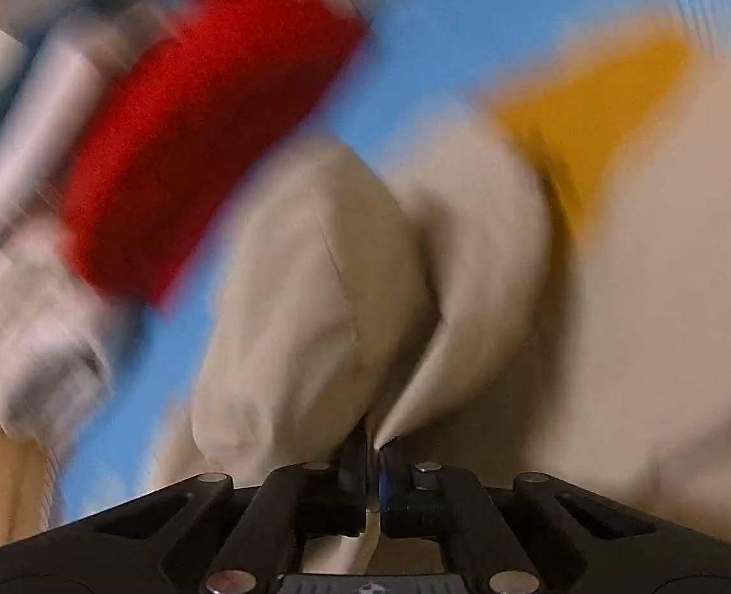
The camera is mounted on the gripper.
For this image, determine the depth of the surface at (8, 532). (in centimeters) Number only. 80.1
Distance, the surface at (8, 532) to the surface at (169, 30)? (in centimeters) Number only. 111.6
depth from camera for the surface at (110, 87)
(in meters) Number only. 0.615
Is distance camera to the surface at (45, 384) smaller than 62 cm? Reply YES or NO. NO
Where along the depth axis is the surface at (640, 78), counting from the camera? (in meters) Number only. 0.276
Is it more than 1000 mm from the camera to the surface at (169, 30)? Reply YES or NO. NO
